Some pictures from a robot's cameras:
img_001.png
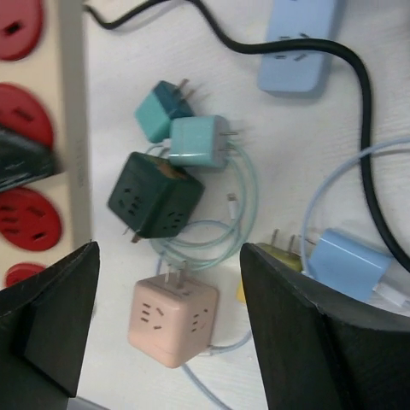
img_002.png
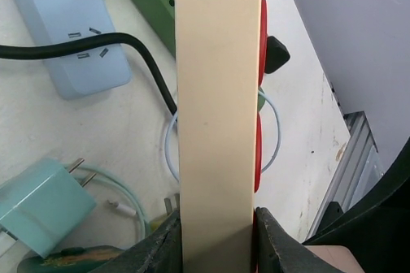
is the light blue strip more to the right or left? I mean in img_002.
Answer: left
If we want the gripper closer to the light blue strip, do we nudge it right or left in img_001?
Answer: right
